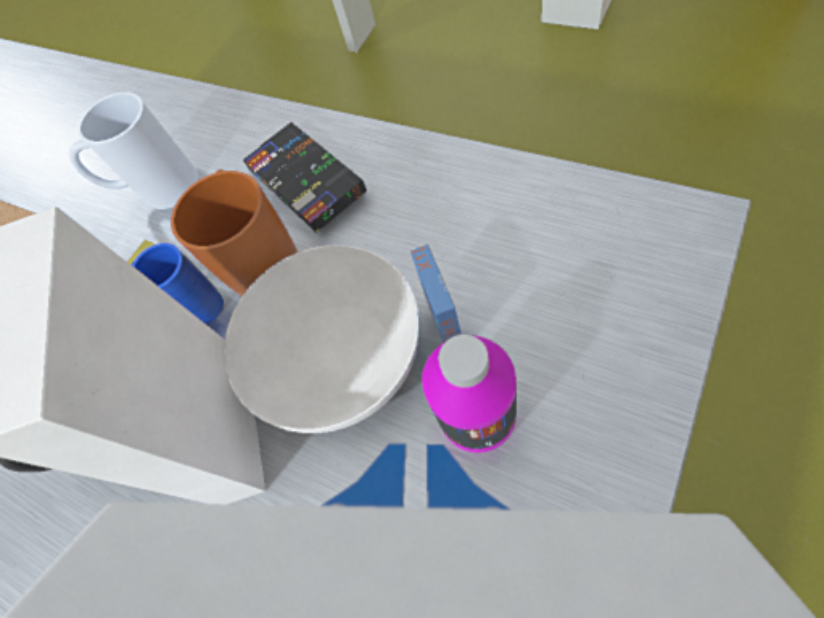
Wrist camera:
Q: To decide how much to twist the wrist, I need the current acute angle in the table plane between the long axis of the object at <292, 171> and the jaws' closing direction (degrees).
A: 47 deg
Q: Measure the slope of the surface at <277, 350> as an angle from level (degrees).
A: 35 deg
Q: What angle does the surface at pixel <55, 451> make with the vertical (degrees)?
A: 0 deg
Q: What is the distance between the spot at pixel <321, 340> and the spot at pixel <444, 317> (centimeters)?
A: 15 centimeters
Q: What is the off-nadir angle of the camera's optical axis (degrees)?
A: 29 deg
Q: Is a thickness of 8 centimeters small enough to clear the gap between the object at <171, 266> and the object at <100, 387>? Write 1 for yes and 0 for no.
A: 0
